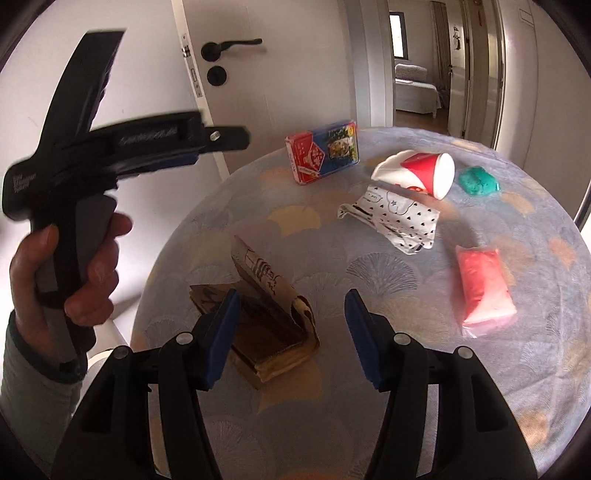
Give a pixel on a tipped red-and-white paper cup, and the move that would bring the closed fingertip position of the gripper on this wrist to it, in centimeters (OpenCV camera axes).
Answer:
[417, 174], offset (12.2, -10.2, 7.1)

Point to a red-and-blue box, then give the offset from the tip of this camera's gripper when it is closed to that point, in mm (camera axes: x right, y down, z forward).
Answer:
(322,156), offset (32, -135, 129)

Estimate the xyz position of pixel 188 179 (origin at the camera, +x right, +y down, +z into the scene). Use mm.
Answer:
(-288, -163, 552)

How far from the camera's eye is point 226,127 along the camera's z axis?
132mm

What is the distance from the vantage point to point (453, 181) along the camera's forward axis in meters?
0.231

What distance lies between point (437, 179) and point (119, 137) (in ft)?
0.824

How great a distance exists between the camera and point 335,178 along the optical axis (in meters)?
0.270

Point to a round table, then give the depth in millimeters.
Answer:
[345,412], 103 millimeters

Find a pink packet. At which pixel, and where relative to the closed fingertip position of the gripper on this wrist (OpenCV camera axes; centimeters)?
(483, 290), offset (12.9, -0.1, -1.4)

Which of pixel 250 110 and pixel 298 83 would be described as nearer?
pixel 250 110

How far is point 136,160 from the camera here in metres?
0.084

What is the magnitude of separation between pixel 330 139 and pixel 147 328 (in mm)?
279

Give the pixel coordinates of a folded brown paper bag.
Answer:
(264,317)

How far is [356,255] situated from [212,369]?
0.478 feet

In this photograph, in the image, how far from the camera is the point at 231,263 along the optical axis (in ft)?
0.665

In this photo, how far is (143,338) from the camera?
0.157 meters

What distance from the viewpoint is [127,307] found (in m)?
0.521

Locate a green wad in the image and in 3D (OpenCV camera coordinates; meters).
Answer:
(478, 181), at (0.210, -0.066, 0.192)

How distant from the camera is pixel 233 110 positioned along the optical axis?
47.6 centimetres

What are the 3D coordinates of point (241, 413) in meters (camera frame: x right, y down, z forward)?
(-0.034, 0.110, 0.110)

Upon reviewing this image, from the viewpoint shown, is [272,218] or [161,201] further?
[161,201]

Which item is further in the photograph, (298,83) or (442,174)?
(298,83)

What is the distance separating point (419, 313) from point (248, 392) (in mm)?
127
